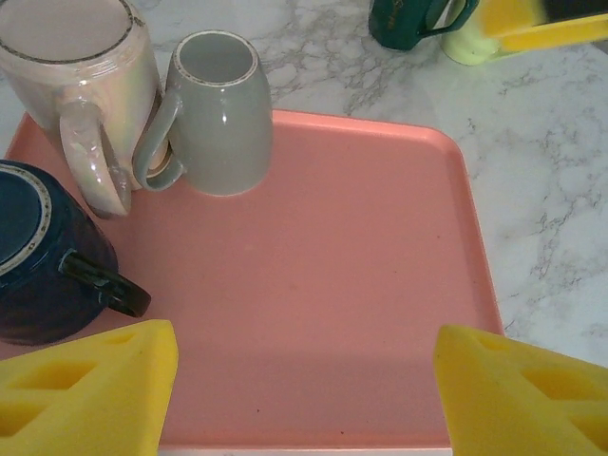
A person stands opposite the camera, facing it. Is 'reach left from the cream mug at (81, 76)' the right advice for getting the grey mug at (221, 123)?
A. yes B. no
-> A
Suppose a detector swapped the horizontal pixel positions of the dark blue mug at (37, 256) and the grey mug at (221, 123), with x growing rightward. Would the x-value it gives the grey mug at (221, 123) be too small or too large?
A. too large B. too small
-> B
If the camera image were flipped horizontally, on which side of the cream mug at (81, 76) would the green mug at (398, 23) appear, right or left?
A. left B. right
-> A
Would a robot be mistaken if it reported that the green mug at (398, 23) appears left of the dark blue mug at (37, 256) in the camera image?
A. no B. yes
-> B
